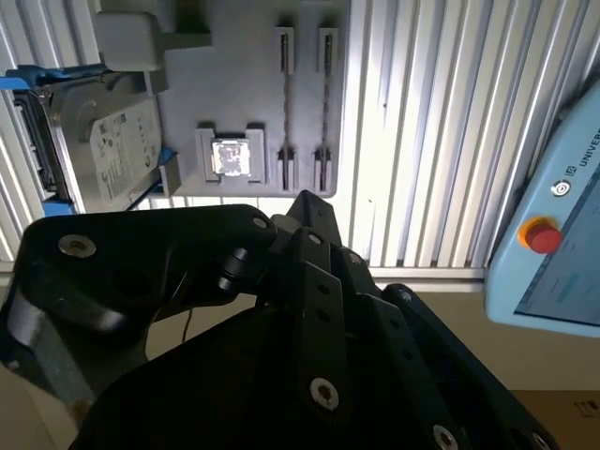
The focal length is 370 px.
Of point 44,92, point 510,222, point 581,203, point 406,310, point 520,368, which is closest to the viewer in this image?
point 406,310

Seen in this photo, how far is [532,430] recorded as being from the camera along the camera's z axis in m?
0.078

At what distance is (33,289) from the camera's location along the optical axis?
67 mm

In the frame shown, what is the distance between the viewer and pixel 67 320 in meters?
0.067

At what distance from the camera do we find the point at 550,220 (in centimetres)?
36.7

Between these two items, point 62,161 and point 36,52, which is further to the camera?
point 36,52

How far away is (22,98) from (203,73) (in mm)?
160

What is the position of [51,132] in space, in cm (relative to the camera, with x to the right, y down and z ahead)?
(-14.2, -5.3, 21.0)

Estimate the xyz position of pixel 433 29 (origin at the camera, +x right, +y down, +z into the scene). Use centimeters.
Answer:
(11.6, -16.9, 31.8)

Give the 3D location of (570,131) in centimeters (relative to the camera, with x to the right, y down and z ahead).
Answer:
(24.2, -8.3, 32.8)

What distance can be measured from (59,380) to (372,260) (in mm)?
387

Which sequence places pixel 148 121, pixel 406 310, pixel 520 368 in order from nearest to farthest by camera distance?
pixel 406 310 < pixel 148 121 < pixel 520 368

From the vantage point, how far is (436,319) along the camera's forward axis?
0.110m

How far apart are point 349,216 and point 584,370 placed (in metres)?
0.417

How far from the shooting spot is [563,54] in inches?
12.82

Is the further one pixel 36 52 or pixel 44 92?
pixel 36 52

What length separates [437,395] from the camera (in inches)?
2.88

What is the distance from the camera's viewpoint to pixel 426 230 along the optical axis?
16.20 inches

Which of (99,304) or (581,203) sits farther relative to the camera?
(581,203)

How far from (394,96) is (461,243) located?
0.184 m

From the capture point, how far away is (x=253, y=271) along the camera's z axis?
10.9 cm

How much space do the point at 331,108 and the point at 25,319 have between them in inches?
12.31
